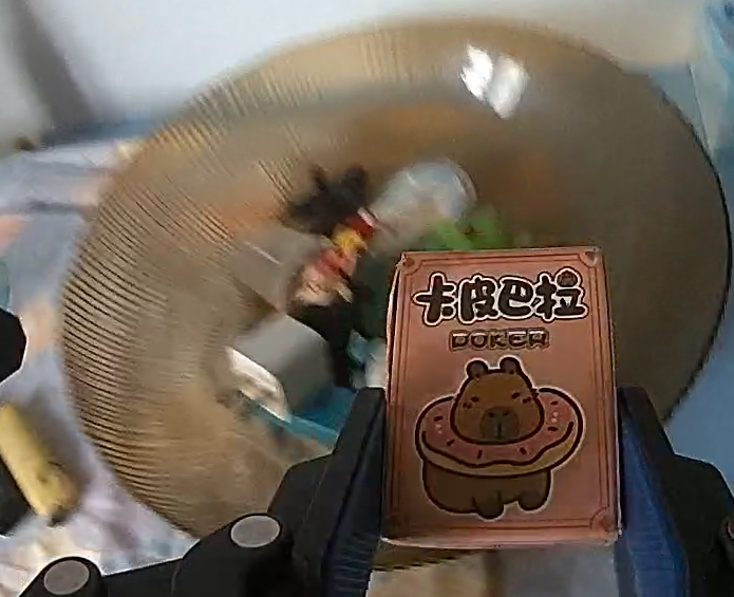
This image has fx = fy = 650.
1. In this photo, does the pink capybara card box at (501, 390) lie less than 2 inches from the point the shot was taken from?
Nope
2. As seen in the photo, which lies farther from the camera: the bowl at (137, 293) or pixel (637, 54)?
Pixel (637, 54) is further away.
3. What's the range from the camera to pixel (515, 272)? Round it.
Approximately 5 inches.
